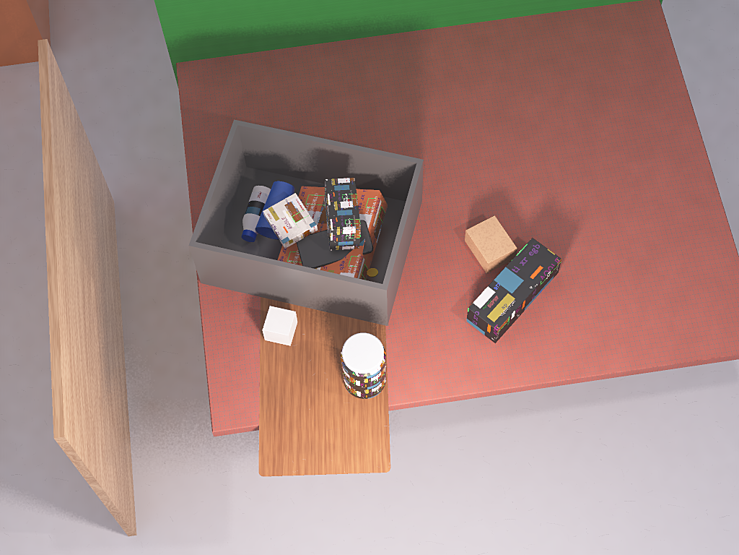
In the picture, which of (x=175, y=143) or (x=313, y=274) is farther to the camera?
(x=175, y=143)

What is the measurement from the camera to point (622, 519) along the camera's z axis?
3.008m

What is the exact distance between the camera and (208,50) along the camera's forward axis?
2.858 meters

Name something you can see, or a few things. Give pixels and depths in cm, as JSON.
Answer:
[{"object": "bottle", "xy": [254, 212], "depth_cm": 264.9}, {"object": "box", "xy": [490, 244], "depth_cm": 260.5}]

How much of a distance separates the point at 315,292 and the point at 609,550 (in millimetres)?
1012

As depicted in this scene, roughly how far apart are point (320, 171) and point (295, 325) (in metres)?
0.343

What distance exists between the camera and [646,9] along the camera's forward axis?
2.916 m

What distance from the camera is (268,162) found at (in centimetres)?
271.0

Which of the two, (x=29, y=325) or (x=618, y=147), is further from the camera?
(x=29, y=325)

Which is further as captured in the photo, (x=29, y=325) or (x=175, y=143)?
(x=175, y=143)

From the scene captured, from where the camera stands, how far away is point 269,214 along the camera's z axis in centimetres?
255.3

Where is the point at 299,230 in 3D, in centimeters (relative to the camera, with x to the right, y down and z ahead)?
(-13.9, -9.3, 253.5)

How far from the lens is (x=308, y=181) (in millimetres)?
2733

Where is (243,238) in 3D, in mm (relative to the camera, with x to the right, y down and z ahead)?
(-264, -81, 2655)

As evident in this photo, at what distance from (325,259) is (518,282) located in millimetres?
389

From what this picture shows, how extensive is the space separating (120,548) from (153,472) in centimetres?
19.6

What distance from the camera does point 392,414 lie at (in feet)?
10.288

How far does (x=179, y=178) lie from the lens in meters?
3.444
